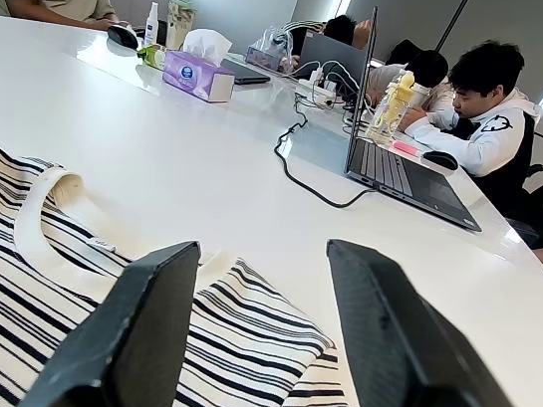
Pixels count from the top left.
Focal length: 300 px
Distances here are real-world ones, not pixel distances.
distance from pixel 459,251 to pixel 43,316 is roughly 48.2 centimetres
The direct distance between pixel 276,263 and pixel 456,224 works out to 41.3 centimetres.
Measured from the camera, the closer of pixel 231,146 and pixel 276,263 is pixel 276,263.
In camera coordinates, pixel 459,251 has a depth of 43.5 centimetres.
